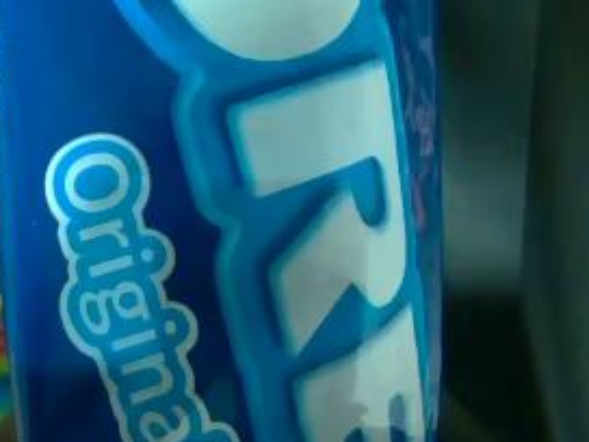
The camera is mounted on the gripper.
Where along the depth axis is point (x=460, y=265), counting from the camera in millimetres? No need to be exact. 211 mm
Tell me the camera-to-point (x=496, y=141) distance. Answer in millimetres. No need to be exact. 200 mm
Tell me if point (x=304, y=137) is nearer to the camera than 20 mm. no
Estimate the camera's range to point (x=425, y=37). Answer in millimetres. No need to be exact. 62 mm
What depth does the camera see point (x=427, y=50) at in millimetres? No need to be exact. 62 mm
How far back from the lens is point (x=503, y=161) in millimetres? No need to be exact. 202 mm
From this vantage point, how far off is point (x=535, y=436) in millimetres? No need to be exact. 178 mm
